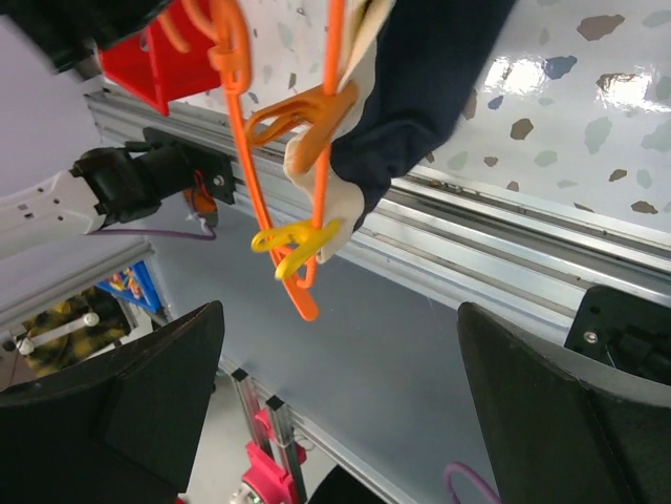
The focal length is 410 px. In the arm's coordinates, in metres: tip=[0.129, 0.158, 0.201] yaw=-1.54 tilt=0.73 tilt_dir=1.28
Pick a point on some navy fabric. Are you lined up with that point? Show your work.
Navy fabric: pixel (434, 42)
Spot straight below the gripper: (536, 144)
Gap right in the image: about -0.077 m
Gap up in the image: about 0.052 m
Image right, in the arm's axes = (cos(yaw), sin(yaw)) = (cos(-1.54), sin(-1.54)) = (0.031, -1.000)
Image up, in the arm's axes = (-sin(yaw), cos(yaw)) = (1.000, 0.031)
Move = gap right * image right + gap up * image up = -0.077 * (0.031, -1.000) + 0.052 * (1.000, 0.031) = (0.050, 0.079) m
Goal = tip + move = (0.129, 0.158) + (0.050, 0.079) = (0.179, 0.237) m
Length of the move = sqrt(0.050^2 + 0.079^2) = 0.093 m
Lined up (within 0.02 m)? 0.093 >= 0.02, so no
